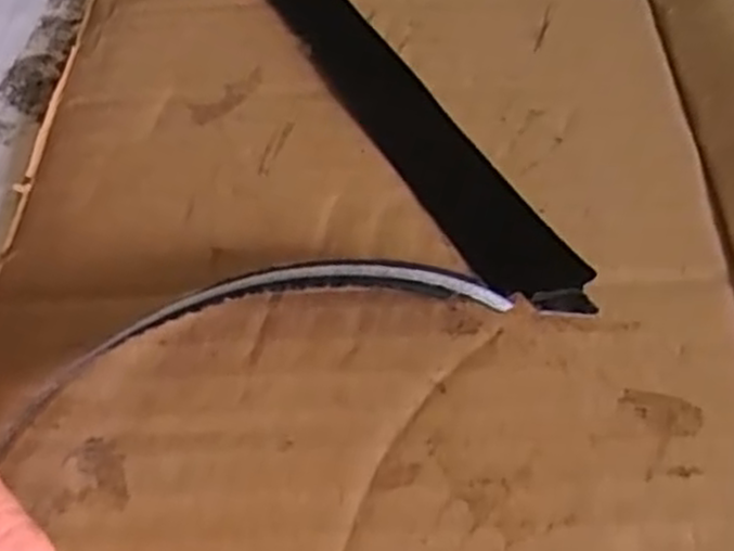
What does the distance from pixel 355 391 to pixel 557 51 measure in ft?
0.38

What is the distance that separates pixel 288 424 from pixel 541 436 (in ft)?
0.15

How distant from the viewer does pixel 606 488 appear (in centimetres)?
14.3

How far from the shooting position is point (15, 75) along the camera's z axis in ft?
0.75

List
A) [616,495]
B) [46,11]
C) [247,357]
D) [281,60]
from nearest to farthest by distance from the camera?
[616,495] → [247,357] → [281,60] → [46,11]

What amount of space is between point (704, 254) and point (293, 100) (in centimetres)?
10.4

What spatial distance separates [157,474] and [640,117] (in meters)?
0.14

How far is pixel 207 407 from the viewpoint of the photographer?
15.7cm

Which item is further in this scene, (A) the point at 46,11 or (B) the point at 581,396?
(A) the point at 46,11

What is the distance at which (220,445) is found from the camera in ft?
0.50

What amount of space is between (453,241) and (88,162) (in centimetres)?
9.0

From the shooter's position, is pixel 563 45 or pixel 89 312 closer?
pixel 89 312

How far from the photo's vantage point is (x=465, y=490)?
145 mm

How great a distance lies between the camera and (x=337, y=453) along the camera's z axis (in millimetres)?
150

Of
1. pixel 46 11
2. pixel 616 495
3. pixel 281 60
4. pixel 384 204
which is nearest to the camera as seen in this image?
pixel 616 495

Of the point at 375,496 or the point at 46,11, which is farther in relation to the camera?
the point at 46,11

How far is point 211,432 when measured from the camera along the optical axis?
15.4 cm

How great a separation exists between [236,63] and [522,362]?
111 millimetres

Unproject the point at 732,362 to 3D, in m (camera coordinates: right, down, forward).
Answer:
(0.070, 0.017, 0.158)

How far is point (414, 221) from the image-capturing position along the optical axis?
0.597ft

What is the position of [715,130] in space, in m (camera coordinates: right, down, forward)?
(0.083, -0.035, 0.195)

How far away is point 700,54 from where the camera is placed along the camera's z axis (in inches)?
8.28

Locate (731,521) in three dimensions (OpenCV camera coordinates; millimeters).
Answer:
(61, 41, 139)
